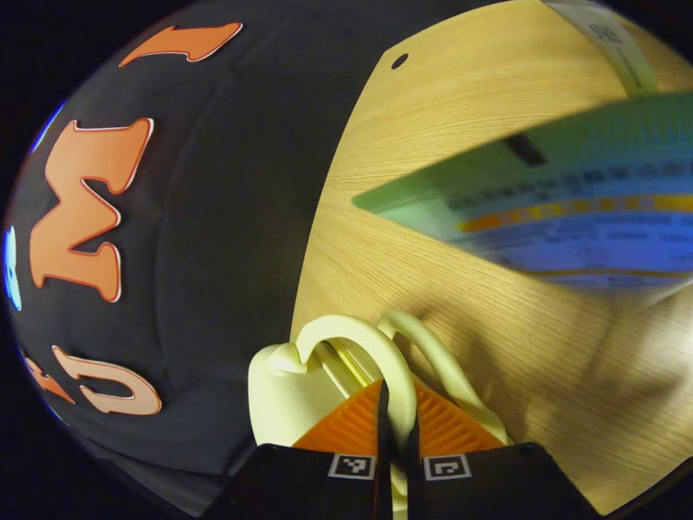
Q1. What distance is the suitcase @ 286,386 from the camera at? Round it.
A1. 17 cm

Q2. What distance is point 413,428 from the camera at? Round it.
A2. 9 cm

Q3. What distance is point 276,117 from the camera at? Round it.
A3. 46 cm

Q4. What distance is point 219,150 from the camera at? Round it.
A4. 45 cm

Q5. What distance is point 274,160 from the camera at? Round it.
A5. 51 cm

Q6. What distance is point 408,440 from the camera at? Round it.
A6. 8 cm

